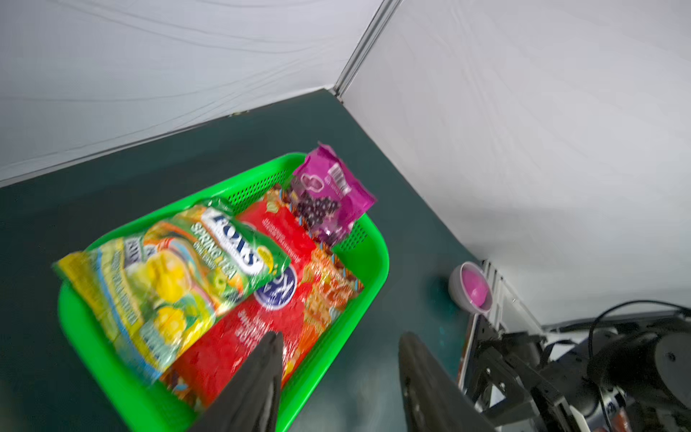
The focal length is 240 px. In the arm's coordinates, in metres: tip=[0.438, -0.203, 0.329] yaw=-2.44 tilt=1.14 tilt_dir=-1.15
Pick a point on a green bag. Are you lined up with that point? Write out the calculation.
Green bag: at (180, 276)
Going straight down, the gripper lands at: (220, 373)
Error right in the picture: about -0.073 m
Error up in the picture: about 0.071 m
Picture right, in the arm's axes = (cos(yaw), sin(yaw)) = (cos(-2.44), sin(-2.44)) = (-0.764, -0.645)
Picture up, in the arm's axes = (-sin(yaw), cos(yaw)) = (0.645, -0.764)
Move = error right * picture right + error up * picture up = -0.073 * (-0.764, -0.645) + 0.071 * (0.645, -0.764) = (0.102, -0.007) m
Goal = tip + move = (0.438, -0.203) + (0.102, -0.007) = (0.540, -0.210) m
Length of the move = sqrt(0.102^2 + (-0.007)^2) = 0.102 m
Lined up (within 0.02 m)? 0.102 >= 0.02, so no
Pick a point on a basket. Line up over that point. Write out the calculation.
Basket: at (379, 257)
Going straight down, the gripper lands at: (220, 373)
Error right in the picture: about 0.211 m
Error up in the picture: about 0.165 m
Picture right, in the arm's axes = (cos(yaw), sin(yaw)) = (cos(-2.44), sin(-2.44)) = (-0.764, -0.645)
Picture up, in the arm's axes = (-sin(yaw), cos(yaw)) = (0.645, -0.764)
Move = error right * picture right + error up * picture up = 0.211 * (-0.764, -0.645) + 0.165 * (0.645, -0.764) = (-0.055, -0.262) m
Goal = tip + move = (0.438, -0.203) + (-0.055, -0.262) = (0.383, -0.465) m
Length of the move = sqrt((-0.055)^2 + (-0.262)^2) = 0.268 m
Lined up before the move (within 0.02 m)? 0.268 >= 0.02, so no
